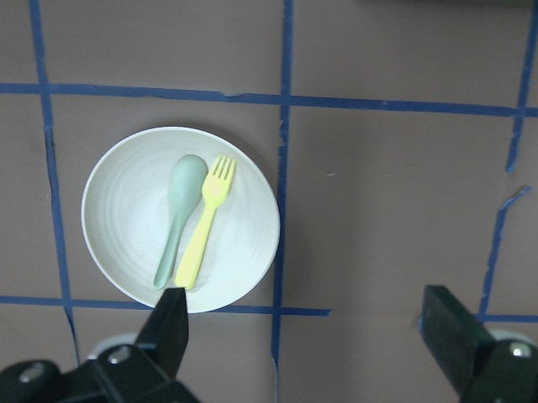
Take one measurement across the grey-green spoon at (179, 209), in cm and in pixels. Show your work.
Real span ≈ 14.9 cm
Opposite edges: (160, 288), (193, 155)
Span in the image = √((193 − 160)² + (288 − 155)²) = 137 px
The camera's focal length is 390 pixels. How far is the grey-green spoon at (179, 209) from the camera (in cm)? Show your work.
Distance = focal length × real span / span in the image = 390 × 14.9 / 137 = 42.4 cm
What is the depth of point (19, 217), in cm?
42.4
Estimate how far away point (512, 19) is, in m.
0.38
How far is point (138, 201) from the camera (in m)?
0.42
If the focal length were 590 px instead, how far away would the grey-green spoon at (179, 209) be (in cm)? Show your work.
Distance = focal length × real span / span in the image = 590 × 14.9 / 137 = 64.2 cm
